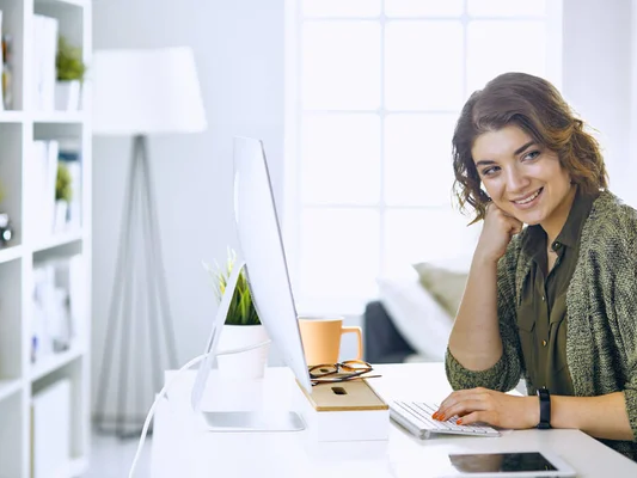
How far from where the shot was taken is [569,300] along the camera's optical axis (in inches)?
70.6

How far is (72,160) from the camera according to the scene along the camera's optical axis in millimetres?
3648

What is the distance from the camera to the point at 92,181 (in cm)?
434

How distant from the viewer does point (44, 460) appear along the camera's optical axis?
3.41 metres

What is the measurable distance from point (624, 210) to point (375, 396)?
0.64 metres

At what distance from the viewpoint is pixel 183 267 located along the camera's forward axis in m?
4.34

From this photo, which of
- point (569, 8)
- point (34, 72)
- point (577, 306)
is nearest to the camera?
point (577, 306)

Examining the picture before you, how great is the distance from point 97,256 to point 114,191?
0.31m

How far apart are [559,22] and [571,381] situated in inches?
110

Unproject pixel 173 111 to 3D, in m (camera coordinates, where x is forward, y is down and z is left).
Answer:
(3.86, -0.52, 0.59)

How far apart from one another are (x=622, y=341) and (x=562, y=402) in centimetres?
20

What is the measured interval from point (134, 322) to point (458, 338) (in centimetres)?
261

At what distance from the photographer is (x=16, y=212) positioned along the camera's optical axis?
3131 millimetres

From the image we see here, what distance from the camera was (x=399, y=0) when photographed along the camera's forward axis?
4.42 metres

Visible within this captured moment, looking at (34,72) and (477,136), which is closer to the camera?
(477,136)

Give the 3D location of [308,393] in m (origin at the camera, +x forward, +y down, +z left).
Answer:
(1.51, 0.25, 0.02)

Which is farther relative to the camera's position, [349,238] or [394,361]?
[349,238]

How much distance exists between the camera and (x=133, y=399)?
4.36 metres

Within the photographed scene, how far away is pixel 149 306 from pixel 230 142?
32.7 inches

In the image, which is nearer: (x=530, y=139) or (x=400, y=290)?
(x=530, y=139)

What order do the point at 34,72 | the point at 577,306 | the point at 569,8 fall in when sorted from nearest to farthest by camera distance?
the point at 577,306
the point at 34,72
the point at 569,8

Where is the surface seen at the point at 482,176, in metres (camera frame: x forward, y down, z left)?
(1.97, -0.13, -0.34)

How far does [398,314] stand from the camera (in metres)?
3.71
